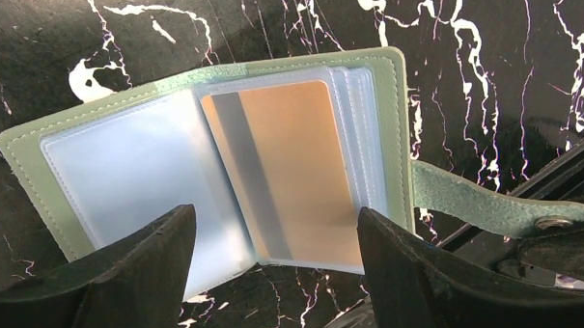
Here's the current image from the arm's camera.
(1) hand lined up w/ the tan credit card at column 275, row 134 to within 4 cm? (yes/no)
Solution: Yes
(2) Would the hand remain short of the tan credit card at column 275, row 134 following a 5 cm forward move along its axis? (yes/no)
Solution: No
